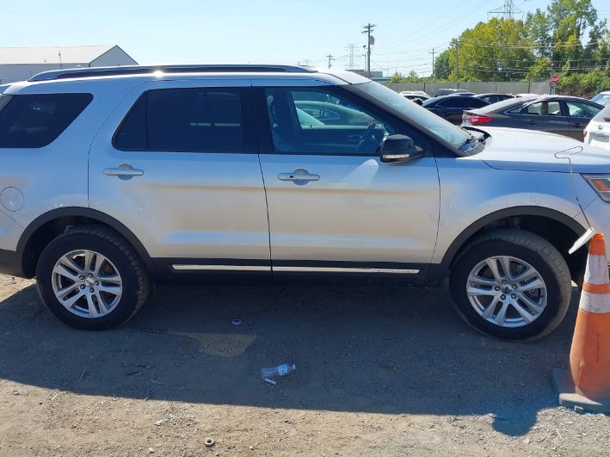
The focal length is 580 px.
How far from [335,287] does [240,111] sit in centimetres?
186

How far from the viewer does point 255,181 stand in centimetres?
408

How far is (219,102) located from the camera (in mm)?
4249

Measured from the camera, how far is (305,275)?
13.9 feet

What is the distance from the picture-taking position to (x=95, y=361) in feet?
13.4

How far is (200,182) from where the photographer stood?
4122mm

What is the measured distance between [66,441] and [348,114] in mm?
2811

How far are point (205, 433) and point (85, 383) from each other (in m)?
1.04

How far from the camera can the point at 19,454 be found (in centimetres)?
313

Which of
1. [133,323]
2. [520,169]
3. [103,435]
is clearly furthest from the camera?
[133,323]

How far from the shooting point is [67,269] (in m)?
4.38

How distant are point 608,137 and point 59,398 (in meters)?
6.95

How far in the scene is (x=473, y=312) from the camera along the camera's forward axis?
13.5 feet

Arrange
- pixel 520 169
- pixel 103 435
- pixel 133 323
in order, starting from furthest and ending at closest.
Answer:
pixel 133 323 > pixel 520 169 > pixel 103 435

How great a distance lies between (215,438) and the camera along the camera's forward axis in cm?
321

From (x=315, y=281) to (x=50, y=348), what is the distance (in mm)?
1984

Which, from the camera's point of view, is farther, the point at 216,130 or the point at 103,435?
the point at 216,130

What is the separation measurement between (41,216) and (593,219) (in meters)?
3.90

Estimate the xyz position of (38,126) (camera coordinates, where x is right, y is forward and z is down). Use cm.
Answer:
(-201, 439, -77)

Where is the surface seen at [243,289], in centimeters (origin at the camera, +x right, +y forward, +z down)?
(-55, 526, 55)

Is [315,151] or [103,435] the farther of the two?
[315,151]

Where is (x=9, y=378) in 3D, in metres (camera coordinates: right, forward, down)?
(-1.95, 3.90, 0.99)
